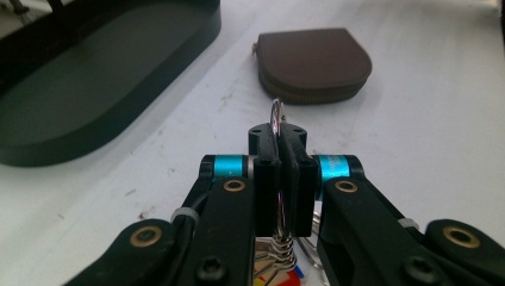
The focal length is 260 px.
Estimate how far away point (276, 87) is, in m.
0.24
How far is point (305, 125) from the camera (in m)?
0.24
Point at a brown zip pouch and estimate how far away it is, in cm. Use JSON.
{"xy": [315, 62], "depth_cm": 24.4}
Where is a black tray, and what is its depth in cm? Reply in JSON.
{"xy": [95, 58], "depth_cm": 28.3}
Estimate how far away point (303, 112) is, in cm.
24.8
